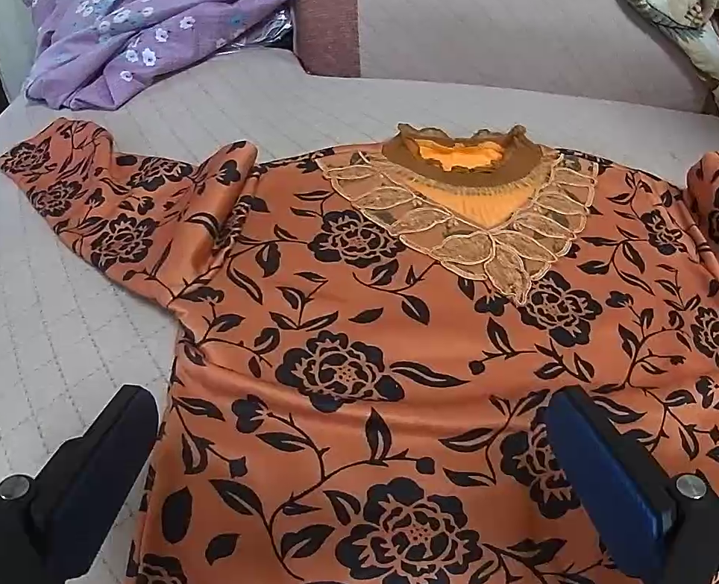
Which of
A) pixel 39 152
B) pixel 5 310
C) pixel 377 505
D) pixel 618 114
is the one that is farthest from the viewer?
pixel 618 114

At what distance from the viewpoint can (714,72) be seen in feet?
1.651

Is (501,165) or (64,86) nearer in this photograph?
(501,165)

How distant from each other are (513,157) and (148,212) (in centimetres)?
34.4

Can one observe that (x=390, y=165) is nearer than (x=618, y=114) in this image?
Yes

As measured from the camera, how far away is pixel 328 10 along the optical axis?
0.550m

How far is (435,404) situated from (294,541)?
109 millimetres

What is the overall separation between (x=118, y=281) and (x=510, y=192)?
0.336m

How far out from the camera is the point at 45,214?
0.376m

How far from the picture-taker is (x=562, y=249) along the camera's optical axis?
346 mm

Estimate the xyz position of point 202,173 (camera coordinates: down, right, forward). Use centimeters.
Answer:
(-10.4, -14.0, 38.2)

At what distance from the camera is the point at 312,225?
35.5 centimetres

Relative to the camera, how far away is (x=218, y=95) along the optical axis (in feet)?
1.722

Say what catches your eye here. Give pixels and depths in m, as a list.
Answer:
- pink bolster (501, 5): 0.524 m
- crumpled purple flowered cloth (157, 13): 0.504 m

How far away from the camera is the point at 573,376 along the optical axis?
0.270 meters

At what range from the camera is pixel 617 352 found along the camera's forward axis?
0.282m

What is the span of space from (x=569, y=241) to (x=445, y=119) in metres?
0.235

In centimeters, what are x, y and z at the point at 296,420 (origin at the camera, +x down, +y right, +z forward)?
(7.2, -3.5, 25.0)
